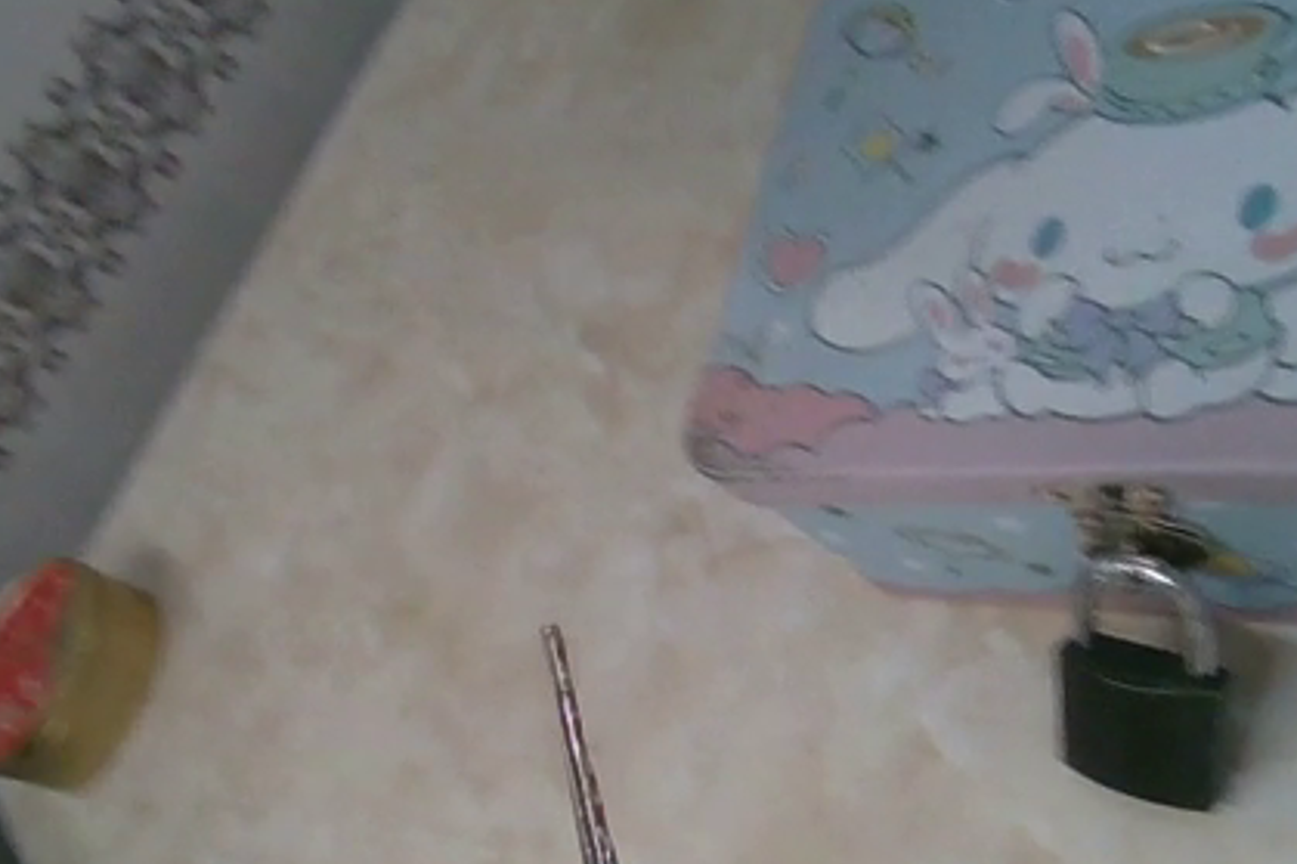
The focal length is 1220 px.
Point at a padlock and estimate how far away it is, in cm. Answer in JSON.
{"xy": [1143, 710], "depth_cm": 22.1}
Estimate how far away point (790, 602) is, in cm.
31.6
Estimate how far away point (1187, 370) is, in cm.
18.6
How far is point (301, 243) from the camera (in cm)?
58.7
